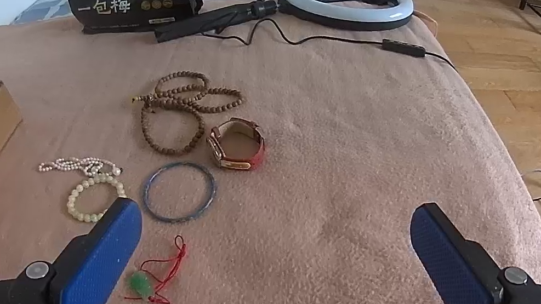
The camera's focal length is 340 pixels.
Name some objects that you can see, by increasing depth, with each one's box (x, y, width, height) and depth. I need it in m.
1. pearl necklace: [38, 157, 90, 66], 0.325 m
2. red watch: [207, 118, 58, 52], 0.353 m
3. brown wooden bead necklace: [132, 71, 113, 85], 0.392 m

